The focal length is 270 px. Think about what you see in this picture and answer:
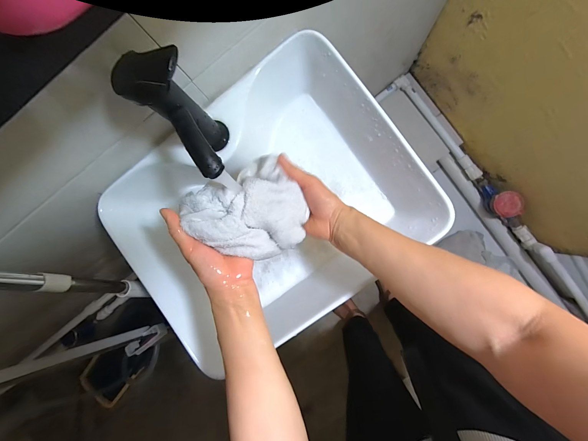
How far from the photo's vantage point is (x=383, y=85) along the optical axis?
36.57 inches

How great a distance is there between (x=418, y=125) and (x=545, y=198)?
434 mm

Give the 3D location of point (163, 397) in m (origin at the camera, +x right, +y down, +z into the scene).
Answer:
(-0.716, 0.968, 1.471)

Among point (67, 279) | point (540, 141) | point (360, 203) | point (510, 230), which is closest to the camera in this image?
point (67, 279)

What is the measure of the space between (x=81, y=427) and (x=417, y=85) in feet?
6.81

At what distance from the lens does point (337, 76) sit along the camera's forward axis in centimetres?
41.9

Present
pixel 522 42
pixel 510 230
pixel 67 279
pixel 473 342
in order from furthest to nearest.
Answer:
1. pixel 510 230
2. pixel 522 42
3. pixel 67 279
4. pixel 473 342

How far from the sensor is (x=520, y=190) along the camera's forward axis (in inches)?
32.36

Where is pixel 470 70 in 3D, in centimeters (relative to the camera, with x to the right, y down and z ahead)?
(47.6, -40.3, 72.5)

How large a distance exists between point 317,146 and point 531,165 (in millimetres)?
640

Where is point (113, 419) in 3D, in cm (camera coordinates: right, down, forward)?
(-91.5, 100.8, 136.1)

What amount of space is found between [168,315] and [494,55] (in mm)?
898

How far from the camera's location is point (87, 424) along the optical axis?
4.251 ft

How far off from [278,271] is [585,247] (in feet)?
2.78

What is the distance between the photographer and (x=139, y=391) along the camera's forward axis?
4.702 ft

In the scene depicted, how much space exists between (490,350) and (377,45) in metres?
1.02

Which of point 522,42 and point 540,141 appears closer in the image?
point 522,42

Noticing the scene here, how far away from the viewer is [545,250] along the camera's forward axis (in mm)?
809

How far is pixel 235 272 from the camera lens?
1.103ft

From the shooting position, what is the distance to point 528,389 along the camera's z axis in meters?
0.21

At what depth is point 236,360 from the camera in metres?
0.31

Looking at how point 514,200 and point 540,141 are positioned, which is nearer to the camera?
point 540,141

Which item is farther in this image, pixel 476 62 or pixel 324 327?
pixel 324 327
